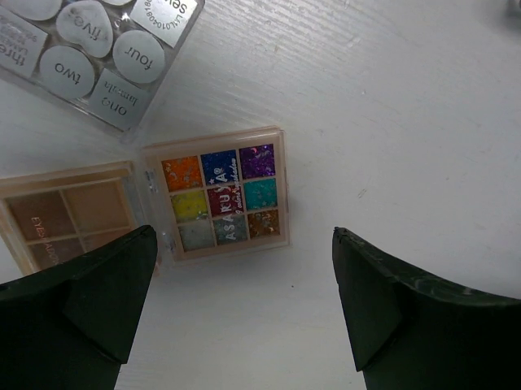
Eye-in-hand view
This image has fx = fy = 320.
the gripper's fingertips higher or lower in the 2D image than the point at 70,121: lower
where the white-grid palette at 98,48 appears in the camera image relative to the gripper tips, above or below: above
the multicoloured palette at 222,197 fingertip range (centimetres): 2.8
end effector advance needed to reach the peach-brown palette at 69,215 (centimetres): 1.1
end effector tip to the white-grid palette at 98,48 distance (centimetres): 9.8
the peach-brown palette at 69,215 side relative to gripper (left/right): left
